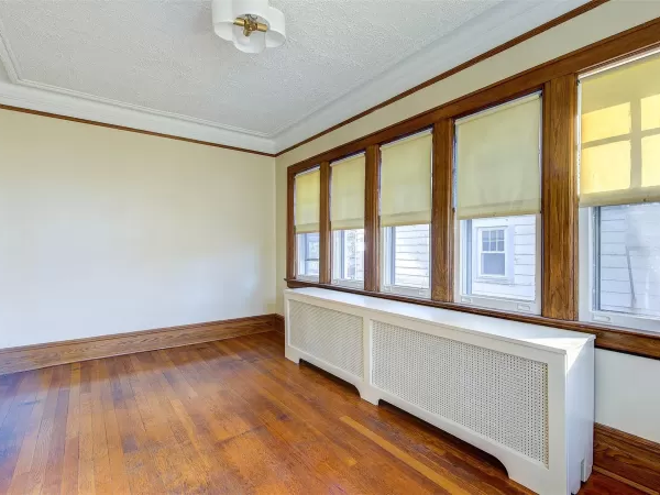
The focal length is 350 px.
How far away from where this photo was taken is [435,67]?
9.13 ft

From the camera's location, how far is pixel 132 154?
4454 millimetres

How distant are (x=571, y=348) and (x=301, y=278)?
12.0ft

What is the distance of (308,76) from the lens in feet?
10.8

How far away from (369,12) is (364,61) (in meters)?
0.62

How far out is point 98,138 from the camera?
4268 millimetres

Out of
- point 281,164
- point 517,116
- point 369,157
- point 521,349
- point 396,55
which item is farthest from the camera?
point 281,164

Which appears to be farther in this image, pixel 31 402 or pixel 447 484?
pixel 31 402

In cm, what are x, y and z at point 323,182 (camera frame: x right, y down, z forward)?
(-5, -82, 436)

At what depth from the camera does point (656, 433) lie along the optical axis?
1643 millimetres

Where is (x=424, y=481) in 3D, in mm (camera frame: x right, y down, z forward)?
(520, 1274, 1842)

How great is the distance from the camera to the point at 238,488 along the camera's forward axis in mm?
1889

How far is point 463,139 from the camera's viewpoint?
8.70ft

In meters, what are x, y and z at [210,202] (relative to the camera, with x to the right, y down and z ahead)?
(-1.61, -0.62, 4.96)

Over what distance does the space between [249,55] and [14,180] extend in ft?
9.44

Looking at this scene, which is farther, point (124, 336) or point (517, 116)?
point (124, 336)

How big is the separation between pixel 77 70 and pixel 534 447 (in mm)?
4562

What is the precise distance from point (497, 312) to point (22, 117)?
4.97m

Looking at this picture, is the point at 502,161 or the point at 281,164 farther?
the point at 281,164

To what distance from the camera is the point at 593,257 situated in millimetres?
1920

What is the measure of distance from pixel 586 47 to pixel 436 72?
1138 millimetres

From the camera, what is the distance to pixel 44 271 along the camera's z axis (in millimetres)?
4024

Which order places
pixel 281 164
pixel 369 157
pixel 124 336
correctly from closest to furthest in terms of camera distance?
pixel 369 157, pixel 124 336, pixel 281 164
